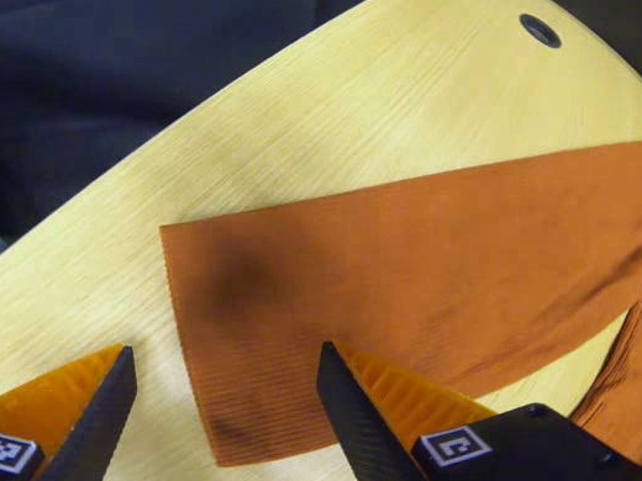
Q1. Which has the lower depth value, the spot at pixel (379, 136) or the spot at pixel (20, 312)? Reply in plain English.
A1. The spot at pixel (20, 312), I think.

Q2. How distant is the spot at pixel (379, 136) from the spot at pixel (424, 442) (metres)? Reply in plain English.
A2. 0.171 m

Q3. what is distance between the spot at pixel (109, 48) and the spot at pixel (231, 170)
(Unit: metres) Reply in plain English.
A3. My estimate is 0.520 m.

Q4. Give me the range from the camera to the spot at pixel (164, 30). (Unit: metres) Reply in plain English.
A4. Close to 0.491 m.

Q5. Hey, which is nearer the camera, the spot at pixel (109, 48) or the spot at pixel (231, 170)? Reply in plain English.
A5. I'd say the spot at pixel (231, 170).

